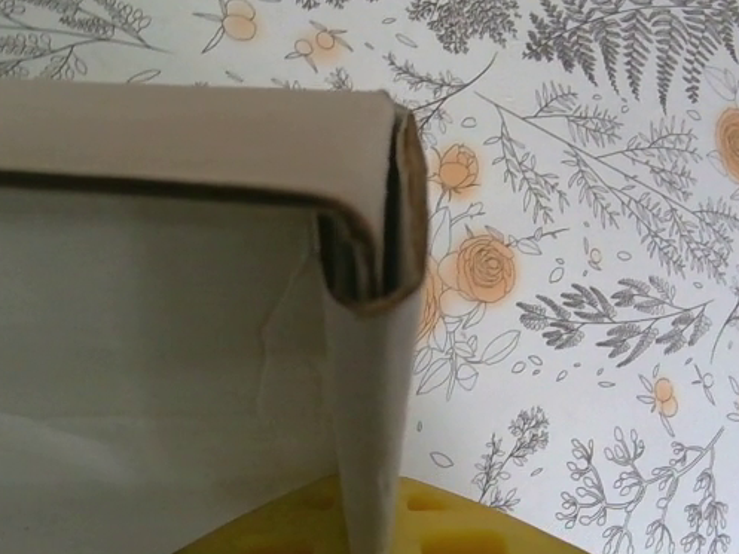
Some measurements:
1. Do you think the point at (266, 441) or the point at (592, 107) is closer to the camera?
The point at (266, 441)
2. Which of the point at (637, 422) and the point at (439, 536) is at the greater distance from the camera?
The point at (637, 422)
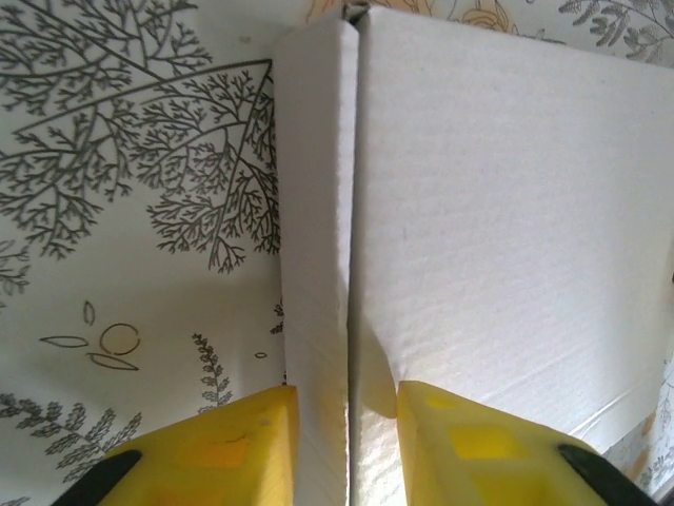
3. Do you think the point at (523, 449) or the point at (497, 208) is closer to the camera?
The point at (523, 449)
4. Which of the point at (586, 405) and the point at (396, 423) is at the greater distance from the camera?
The point at (586, 405)
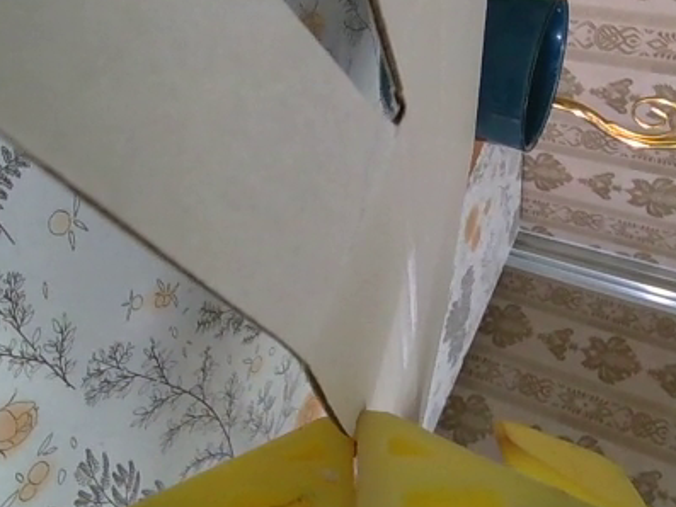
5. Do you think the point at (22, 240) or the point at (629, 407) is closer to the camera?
The point at (22, 240)
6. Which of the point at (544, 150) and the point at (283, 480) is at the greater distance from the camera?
The point at (544, 150)
